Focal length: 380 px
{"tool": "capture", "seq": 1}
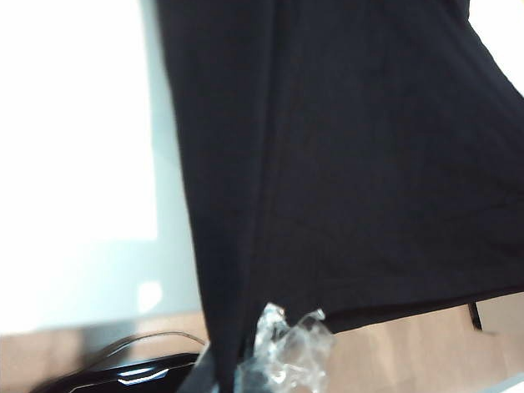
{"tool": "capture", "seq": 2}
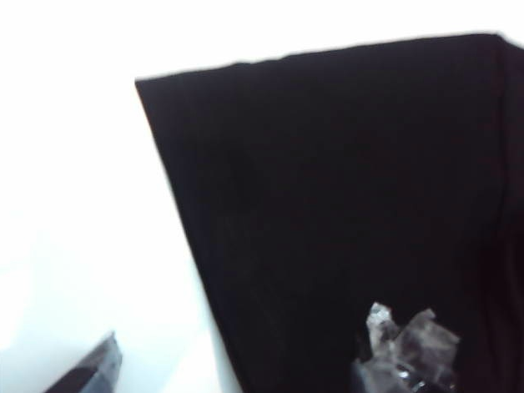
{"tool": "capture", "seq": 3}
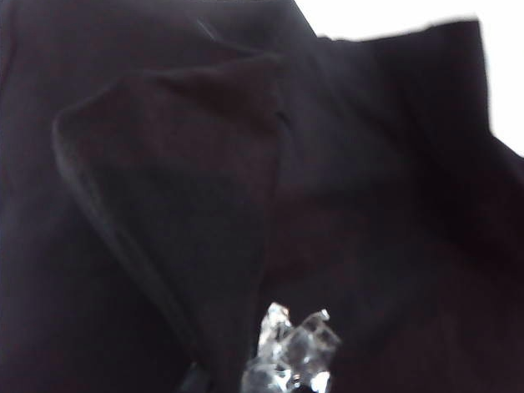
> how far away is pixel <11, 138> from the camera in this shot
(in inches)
about 8.7 inches
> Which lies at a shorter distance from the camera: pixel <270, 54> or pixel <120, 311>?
pixel <120, 311>
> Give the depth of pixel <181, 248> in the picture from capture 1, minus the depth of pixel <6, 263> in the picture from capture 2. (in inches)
5.9 inches
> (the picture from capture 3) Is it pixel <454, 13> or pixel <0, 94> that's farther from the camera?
pixel <454, 13>
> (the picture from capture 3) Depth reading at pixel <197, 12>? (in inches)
about 12.3 inches
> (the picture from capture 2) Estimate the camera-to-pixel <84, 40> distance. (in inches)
about 5.1 inches
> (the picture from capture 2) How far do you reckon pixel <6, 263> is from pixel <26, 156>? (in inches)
about 1.3 inches
